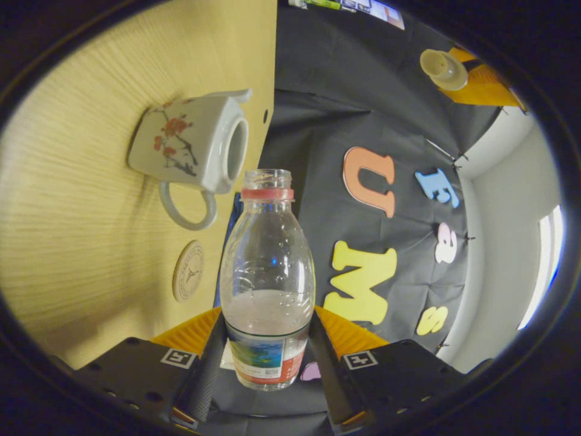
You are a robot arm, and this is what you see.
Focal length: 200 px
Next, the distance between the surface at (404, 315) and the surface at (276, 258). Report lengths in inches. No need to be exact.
That's roughly 38 inches.

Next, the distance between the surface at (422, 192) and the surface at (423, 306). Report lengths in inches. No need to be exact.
That's roughly 28 inches.

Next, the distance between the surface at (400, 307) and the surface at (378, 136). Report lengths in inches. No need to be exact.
That's roughly 39 inches.

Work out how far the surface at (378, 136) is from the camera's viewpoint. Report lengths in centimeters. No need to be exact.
About 90 centimeters.

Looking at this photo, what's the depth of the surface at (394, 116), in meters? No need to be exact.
0.87 meters.

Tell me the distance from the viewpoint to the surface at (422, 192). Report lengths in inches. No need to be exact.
Roughly 36 inches.

